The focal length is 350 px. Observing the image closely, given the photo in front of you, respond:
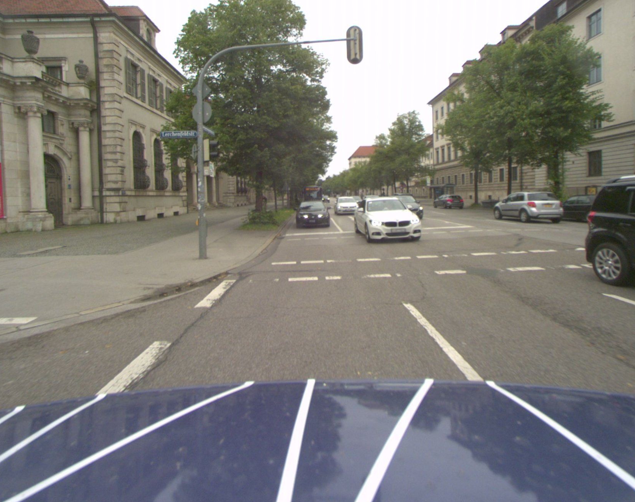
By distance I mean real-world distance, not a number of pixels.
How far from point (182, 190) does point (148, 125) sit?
7.32m

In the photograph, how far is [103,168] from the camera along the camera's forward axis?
66.1 ft

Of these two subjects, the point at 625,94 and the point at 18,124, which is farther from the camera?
the point at 625,94

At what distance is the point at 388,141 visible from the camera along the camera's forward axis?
216 ft

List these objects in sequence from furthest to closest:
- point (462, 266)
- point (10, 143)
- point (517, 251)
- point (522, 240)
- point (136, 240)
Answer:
point (10, 143), point (136, 240), point (522, 240), point (517, 251), point (462, 266)

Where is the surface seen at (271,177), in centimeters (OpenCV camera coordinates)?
(-367, -577, 2674)

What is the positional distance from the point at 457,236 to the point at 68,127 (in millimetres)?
21316

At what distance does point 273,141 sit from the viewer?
60.6 ft

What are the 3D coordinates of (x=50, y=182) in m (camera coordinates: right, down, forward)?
(-14.59, -3.73, 18.42)

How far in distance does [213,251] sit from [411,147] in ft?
163

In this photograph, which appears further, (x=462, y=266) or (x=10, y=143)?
(x=10, y=143)

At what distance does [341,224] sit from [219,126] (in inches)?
334

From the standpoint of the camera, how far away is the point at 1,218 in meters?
15.4

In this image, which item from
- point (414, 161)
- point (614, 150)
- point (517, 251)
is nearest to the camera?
point (517, 251)

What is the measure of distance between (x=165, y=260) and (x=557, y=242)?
31.0ft

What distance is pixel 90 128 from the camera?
19471 millimetres

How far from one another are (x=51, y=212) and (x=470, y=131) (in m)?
30.8

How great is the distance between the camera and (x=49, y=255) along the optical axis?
11.3m

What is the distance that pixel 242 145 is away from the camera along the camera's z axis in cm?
1533

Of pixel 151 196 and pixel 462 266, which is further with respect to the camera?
pixel 151 196

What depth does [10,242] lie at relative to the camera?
1406 centimetres

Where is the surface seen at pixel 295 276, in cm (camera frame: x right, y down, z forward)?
(-50, 53, 771)

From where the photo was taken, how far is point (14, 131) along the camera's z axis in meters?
15.6
